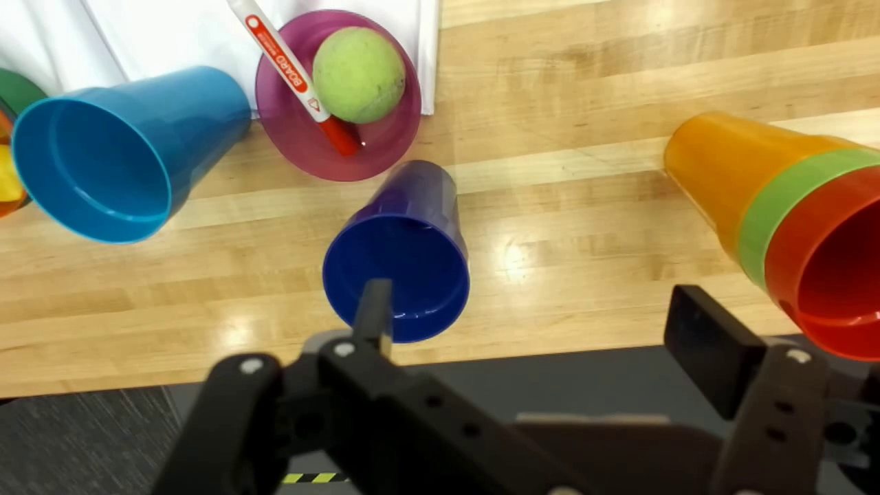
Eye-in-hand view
Seen from the camera, the dark blue cup @ (x=392, y=251) lies at a depth of 14.1 inches.
Seen from the camera, the green tennis ball @ (x=359, y=74) lies at a depth of 12.9 inches.
Seen from the camera, the light blue cup @ (x=117, y=146) lies at a depth of 13.3 inches.
Seen from the camera, the purple bowl @ (x=294, y=133) lies at a depth of 15.2 inches.
